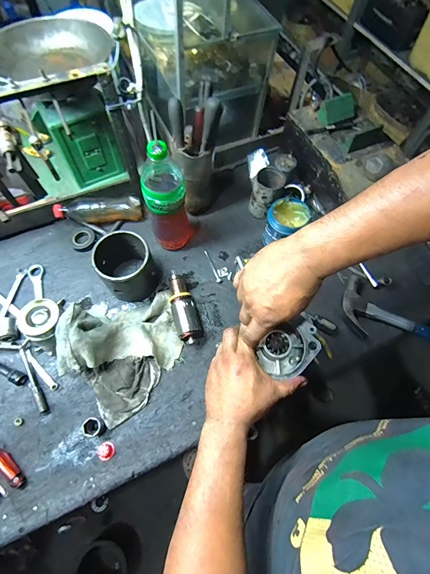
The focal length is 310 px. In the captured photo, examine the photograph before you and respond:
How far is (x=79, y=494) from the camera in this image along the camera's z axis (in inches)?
20.58

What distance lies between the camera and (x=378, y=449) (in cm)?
31.2

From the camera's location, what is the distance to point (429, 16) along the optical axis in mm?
1194

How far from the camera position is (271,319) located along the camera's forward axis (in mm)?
382

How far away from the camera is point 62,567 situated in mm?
1082

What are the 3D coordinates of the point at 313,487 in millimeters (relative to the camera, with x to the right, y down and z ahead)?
(112, 228, 348)

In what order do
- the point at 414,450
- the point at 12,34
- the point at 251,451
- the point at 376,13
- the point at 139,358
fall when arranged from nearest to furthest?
the point at 414,450, the point at 139,358, the point at 12,34, the point at 251,451, the point at 376,13

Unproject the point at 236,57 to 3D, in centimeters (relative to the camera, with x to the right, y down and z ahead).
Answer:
(5.2, -55.6, 73.9)

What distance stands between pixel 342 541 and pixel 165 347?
42.5cm

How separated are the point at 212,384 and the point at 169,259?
13.32 inches

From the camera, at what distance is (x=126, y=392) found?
0.577 meters

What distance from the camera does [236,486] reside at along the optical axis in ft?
1.217

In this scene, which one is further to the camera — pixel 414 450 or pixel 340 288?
pixel 340 288

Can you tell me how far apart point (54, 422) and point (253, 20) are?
96.6 centimetres

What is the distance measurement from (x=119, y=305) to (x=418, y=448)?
55.8 centimetres

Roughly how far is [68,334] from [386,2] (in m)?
1.795

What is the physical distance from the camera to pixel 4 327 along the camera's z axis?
60.9 centimetres

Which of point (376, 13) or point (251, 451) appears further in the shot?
point (376, 13)

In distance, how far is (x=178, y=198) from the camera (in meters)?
0.557

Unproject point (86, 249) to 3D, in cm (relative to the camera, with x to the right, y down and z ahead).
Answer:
(-30.1, -8.8, 71.2)

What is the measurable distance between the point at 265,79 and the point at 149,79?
42.2 cm

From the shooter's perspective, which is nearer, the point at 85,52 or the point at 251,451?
the point at 85,52

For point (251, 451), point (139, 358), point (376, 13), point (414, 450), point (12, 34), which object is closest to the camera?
point (414, 450)
